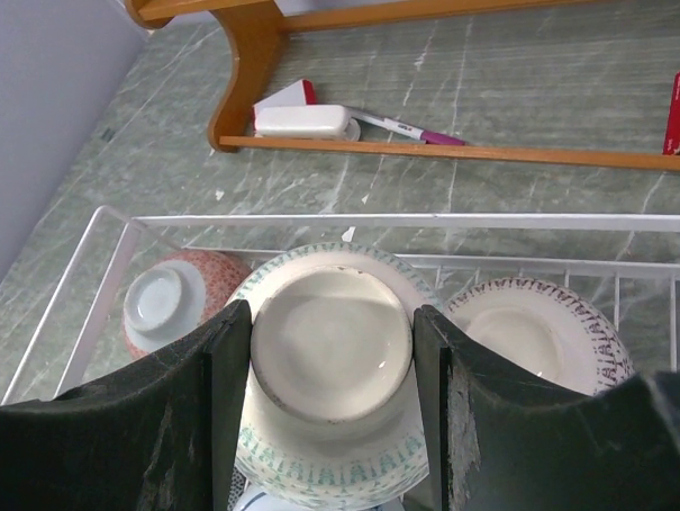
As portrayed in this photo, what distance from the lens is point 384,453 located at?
140mm

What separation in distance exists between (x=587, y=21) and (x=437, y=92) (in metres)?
0.138

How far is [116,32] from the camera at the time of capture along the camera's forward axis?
0.719m

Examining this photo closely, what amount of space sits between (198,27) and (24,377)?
1.729ft

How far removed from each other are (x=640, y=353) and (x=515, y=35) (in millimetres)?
299

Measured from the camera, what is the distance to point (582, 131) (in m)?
0.338

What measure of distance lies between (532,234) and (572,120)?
10.3 cm

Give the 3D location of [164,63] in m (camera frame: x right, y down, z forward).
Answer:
(-0.263, -0.287, 0.667)

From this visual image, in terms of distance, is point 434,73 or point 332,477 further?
point 434,73

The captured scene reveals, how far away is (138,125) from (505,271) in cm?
54.3

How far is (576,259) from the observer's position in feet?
0.993

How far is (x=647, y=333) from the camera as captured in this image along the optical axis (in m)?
0.267

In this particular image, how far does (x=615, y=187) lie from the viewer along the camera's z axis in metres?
0.310

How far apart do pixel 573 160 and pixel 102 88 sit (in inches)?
28.09

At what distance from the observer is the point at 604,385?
194mm

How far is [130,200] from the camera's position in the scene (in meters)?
0.562

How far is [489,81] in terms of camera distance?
1.295ft

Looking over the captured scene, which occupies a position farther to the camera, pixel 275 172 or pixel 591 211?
pixel 275 172

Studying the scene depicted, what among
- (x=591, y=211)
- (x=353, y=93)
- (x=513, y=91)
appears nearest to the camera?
(x=591, y=211)

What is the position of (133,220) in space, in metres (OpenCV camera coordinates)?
(-0.163, -0.028, 0.352)

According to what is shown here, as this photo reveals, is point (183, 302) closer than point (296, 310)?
No

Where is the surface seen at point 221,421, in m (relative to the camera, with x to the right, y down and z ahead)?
(-0.030, 0.042, 0.111)

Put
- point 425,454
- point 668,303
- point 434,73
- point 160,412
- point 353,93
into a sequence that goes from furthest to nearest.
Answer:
point 353,93 > point 434,73 > point 668,303 > point 425,454 > point 160,412
